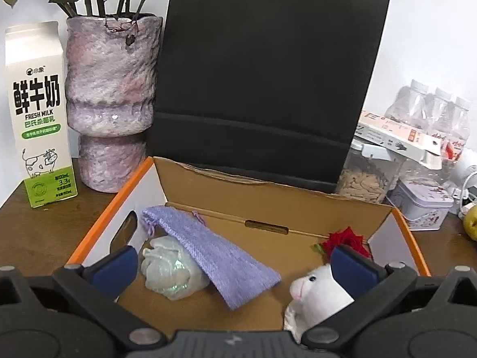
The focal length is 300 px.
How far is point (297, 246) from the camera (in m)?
0.374
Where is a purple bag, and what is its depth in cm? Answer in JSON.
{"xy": [208, 256], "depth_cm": 27.2}
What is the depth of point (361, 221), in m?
0.374
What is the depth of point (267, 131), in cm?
36.8
